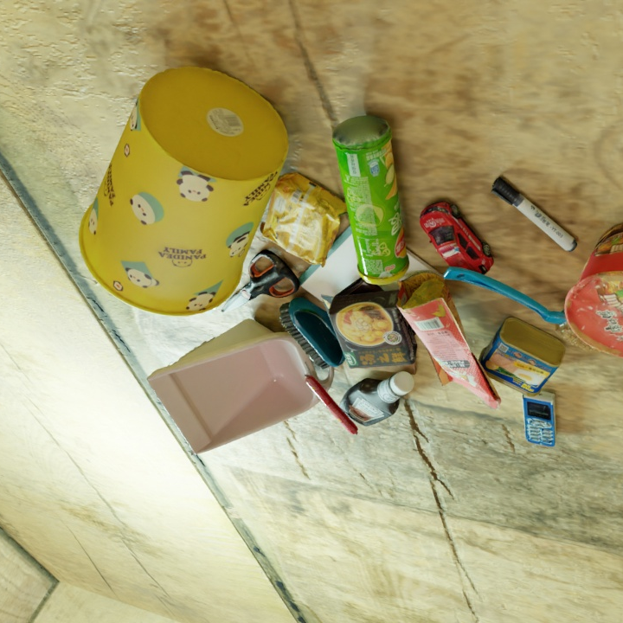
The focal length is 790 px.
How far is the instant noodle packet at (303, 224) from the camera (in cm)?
110.3
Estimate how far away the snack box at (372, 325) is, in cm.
117.0
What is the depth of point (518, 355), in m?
1.107
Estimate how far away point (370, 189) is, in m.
0.966
